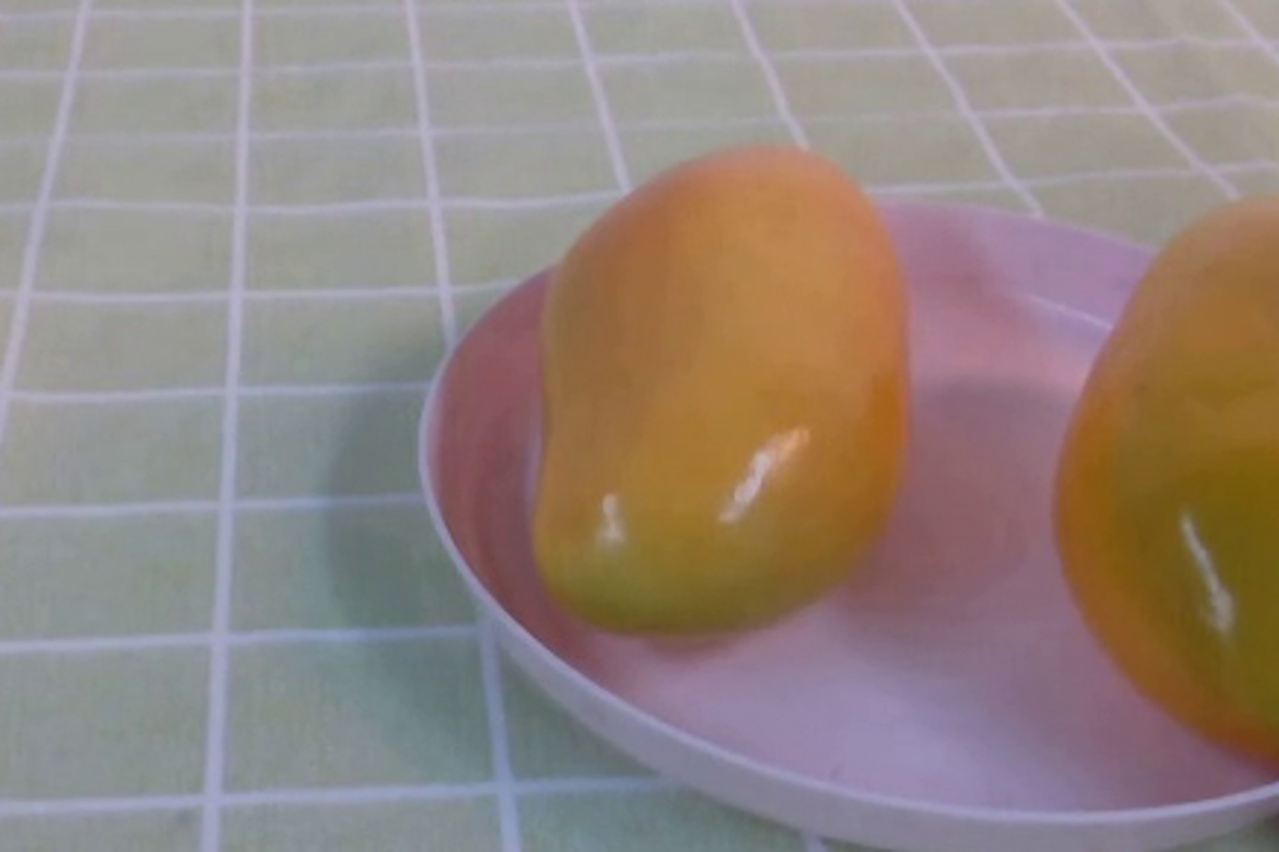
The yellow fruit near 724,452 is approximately 6 centimeters in width.
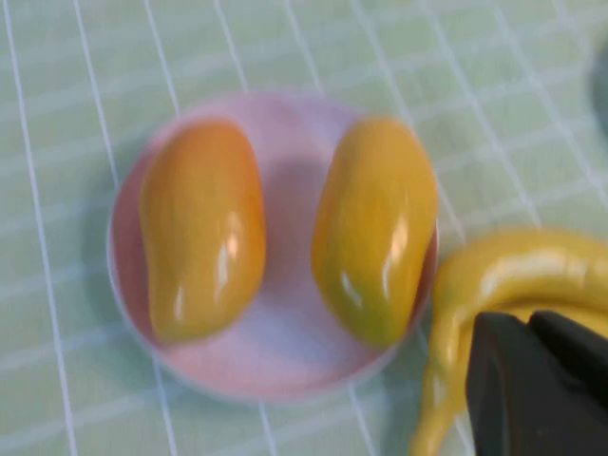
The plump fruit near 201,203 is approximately 6 centimeters in width.
